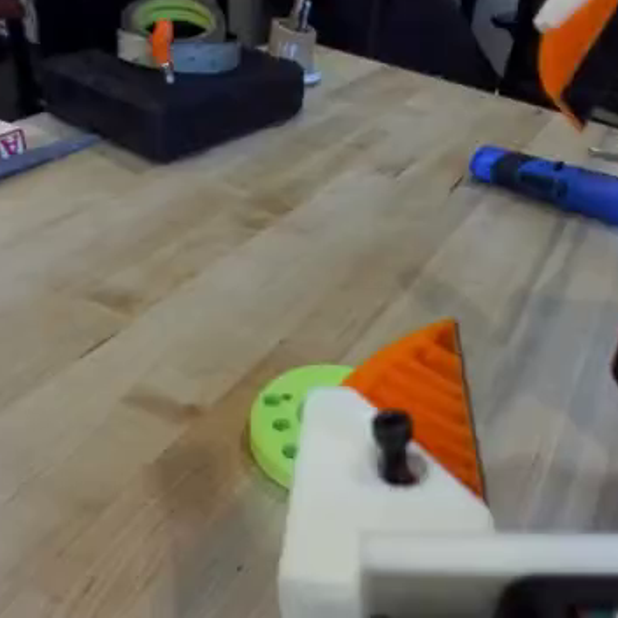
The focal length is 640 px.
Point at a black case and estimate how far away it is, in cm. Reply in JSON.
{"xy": [158, 118], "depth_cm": 58.7}
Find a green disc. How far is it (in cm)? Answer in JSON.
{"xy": [276, 409], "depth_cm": 35.4}
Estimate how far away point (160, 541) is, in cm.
30.3
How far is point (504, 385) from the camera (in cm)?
43.0
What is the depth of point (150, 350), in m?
0.408
